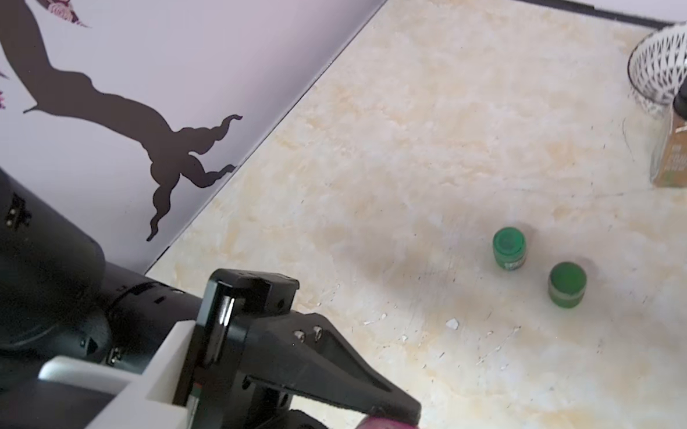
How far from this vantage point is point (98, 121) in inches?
23.75

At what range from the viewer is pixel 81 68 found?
57.3 centimetres

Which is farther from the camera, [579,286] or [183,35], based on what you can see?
[183,35]

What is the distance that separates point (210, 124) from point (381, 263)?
1.300 ft

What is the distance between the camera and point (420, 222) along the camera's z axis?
1.591ft

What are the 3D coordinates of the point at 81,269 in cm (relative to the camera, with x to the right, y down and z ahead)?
(-11.5, 2.4, 19.1)

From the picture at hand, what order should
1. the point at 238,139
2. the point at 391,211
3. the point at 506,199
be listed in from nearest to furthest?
the point at 506,199, the point at 391,211, the point at 238,139

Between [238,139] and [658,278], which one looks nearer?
[658,278]

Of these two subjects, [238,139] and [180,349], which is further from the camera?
[238,139]

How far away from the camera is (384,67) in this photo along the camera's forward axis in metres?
0.66

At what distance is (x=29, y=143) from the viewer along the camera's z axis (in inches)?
22.38

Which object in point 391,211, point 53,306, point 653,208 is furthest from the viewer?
point 391,211

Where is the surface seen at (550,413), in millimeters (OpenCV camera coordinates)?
(189, 169, 322)

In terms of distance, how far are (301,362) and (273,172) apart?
0.51 meters

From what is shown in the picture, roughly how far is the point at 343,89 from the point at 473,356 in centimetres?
46.4

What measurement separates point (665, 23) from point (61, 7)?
2.496 ft

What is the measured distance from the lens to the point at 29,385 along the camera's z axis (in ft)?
0.38

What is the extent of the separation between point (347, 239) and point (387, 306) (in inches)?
4.32

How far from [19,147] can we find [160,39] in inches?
8.73

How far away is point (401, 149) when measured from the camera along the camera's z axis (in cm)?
56.1

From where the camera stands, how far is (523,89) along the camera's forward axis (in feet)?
1.70

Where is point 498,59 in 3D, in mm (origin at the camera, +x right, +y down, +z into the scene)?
(229, -210, 567)

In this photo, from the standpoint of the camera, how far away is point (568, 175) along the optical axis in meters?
0.43
